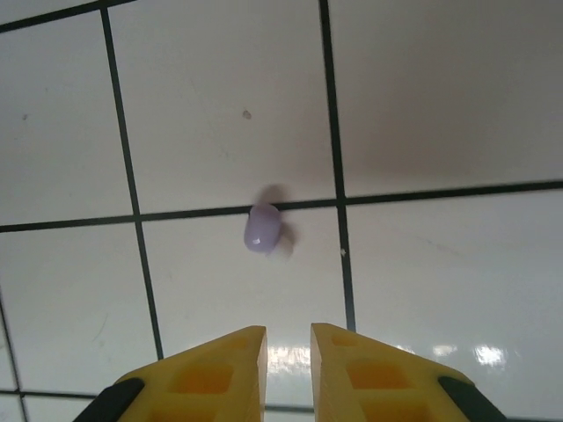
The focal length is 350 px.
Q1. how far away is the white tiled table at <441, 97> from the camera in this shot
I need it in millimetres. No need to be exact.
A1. 134

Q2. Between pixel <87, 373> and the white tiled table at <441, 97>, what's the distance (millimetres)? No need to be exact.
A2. 226

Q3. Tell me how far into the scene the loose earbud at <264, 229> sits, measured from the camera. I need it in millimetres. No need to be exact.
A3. 144

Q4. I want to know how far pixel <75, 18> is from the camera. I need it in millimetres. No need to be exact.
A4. 162

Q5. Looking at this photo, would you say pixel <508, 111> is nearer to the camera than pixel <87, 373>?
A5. yes

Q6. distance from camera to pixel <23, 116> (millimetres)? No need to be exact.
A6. 177

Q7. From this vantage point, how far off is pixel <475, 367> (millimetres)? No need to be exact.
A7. 147

